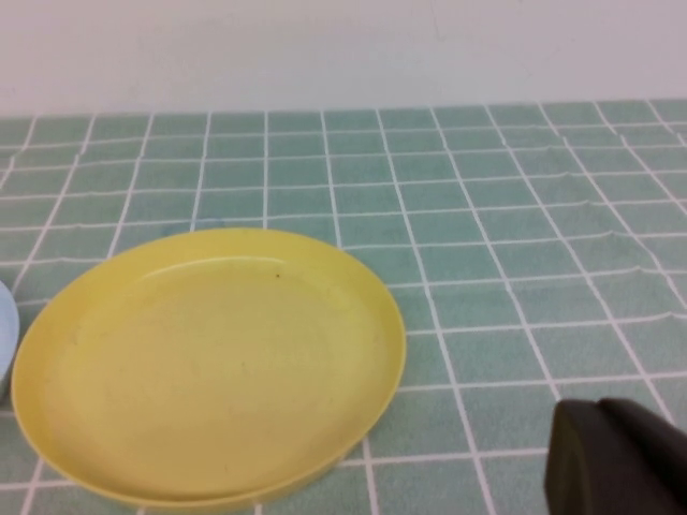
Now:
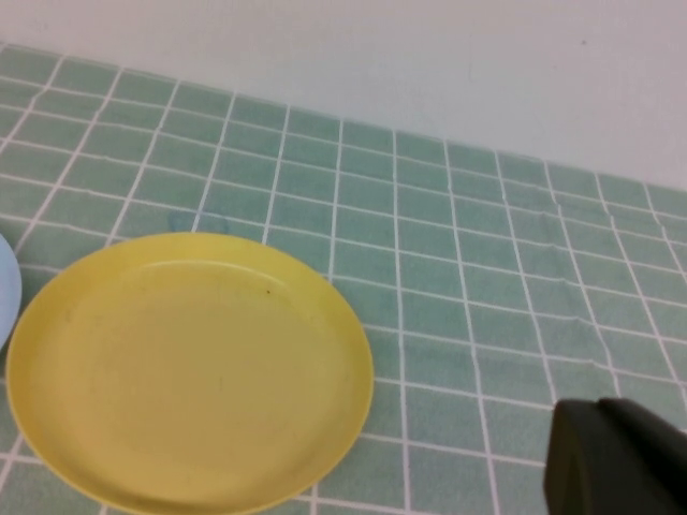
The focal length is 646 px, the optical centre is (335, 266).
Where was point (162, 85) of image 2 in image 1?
[137, 120]
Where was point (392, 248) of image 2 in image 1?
[398, 211]
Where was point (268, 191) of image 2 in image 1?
[260, 188]
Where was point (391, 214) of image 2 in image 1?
[390, 181]
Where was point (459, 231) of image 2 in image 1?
[465, 181]
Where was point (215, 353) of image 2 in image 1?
[233, 342]
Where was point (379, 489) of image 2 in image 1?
[437, 437]
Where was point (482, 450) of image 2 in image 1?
[542, 377]
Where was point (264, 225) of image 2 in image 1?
[262, 218]
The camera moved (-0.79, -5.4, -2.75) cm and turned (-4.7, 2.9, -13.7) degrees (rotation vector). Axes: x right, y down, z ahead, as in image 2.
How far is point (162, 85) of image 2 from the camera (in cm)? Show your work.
Match in image 1: (137, 120)
Lens distortion: small
With the camera's turn undone = (137, 120) rotated by (4.7, -2.9, 13.7) degrees = (144, 12)
Disparity in y = 12 - 85 = -73 px
Pixels from centre = 12 - 266 = -254 px
Depth = (focal length · move down - pixels from centre · move ahead) / disparity = (646 · (-5.4) - (-254) · (-2.75)) / (-73) = (-3488.4 - 698.5) / (-73) = -4186.9 / (-73) = 57.4 cm
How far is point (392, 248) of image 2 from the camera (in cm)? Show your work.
Match in image 1: (398, 211)
Lens distortion: small
With the camera's turn undone = (398, 211) rotated by (4.7, -2.9, 13.7) degrees = (383, 171)
Disparity in y = 171 - 248 = -77 px
Pixels from centre = 171 - 266 = -95 px
Depth = (focal length · move down - pixels from centre · move ahead) / disparity = (646 · (-5.4) - (-95) · (-2.75)) / (-77) = (-3488.4 - 261.25) / (-77) = -3749.65 / (-77) = 48.7 cm
